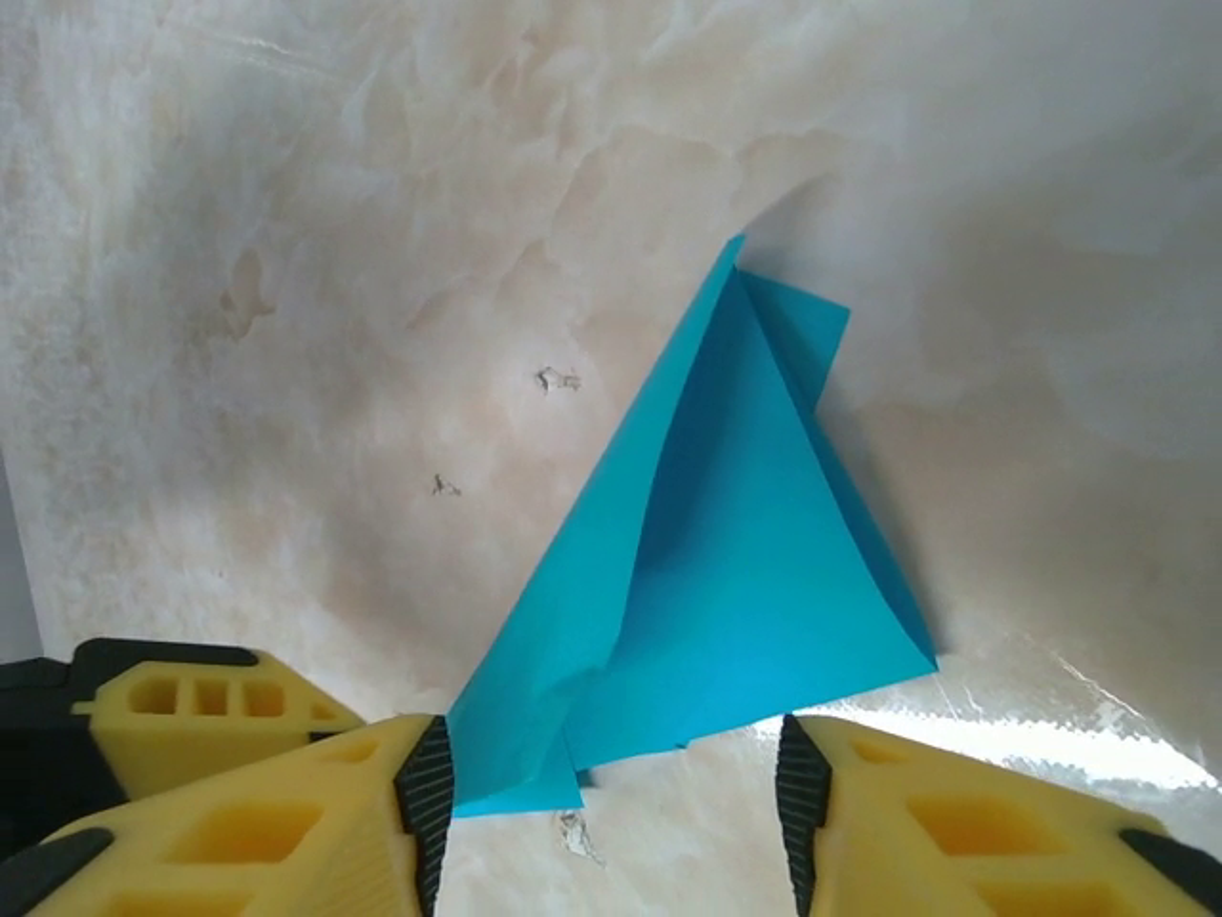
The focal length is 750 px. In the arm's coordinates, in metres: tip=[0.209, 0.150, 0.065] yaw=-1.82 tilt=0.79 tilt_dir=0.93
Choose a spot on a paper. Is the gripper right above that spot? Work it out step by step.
Paper: at (715, 591)
Going straight down, the gripper lands at: (824, 626)
Error right in the picture ≈ -0.022 m
Error up in the picture ≈ 0.003 m
Picture right, in the arm's axes = (cos(yaw), sin(yaw)) = (cos(-1.82), sin(-1.82)) = (-0.247, -0.969)
Picture up, in the arm's axes = (-sin(yaw), cos(yaw)) = (0.969, -0.247)
Move = error right * picture right + error up * picture up = -0.022 * (-0.247, -0.969) + 0.003 * (0.969, -0.247) = (0.008, 0.021) m
New position = tip + move = (0.209, 0.150) + (0.008, 0.021) = (0.217, 0.171) m
Distance to move = sqrt(0.008^2 + 0.021^2) = 0.022 m
Lined up (within 0.02 m)? 0.022 >= 0.02, so no
